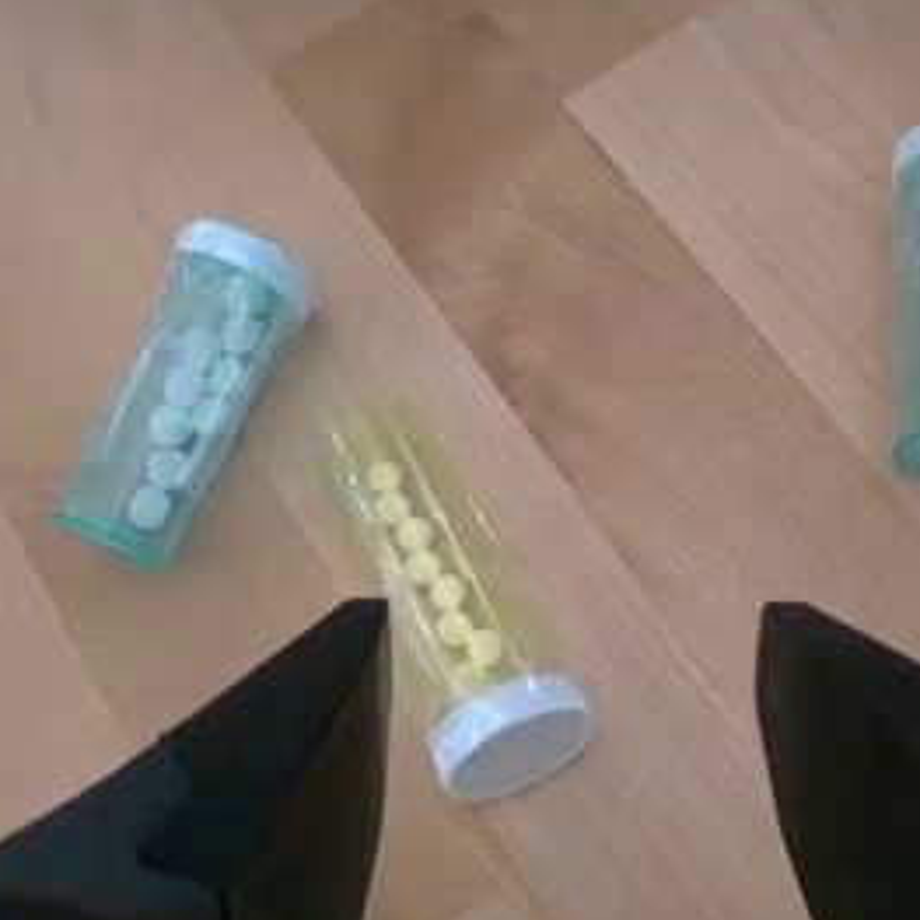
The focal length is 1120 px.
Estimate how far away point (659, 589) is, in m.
0.203
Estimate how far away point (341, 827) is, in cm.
8.4
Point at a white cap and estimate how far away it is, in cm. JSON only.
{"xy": [515, 732], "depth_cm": 18.4}
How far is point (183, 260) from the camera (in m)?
0.211
